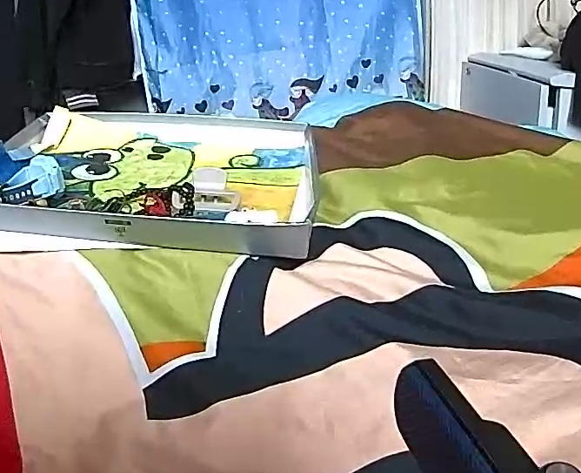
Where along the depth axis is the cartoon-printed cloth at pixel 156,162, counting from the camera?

It's roughly 594 mm from the lens.

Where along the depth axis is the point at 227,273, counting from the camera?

It's roughly 435 mm from the lens.

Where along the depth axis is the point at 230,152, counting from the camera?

It's roughly 631 mm from the lens.

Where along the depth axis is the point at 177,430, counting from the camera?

It's roughly 348 mm from the lens.

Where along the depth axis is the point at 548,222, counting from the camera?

It's roughly 500 mm from the lens.

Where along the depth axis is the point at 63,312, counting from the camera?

It's roughly 403 mm from the lens.

